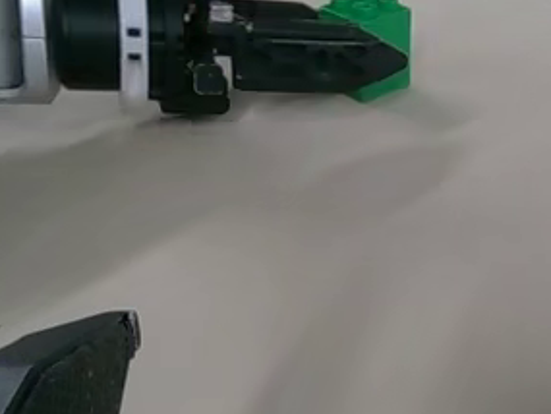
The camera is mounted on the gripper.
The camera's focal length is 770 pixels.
Q: Tell me the distance from the camera to the green cube located at (374, 16).
A) 64.3 inches
B) 137.7 inches
C) 30.0 inches
D) 14.0 inches
A: D
Q: Estimate the distance from the camera to the spot at (298, 55).
A) 6.9 inches
B) 13.1 inches
A: B
Q: Can you tell if the spot at (258, 51) is more than 21 inches away from the camera?
A) No
B) Yes
A: A
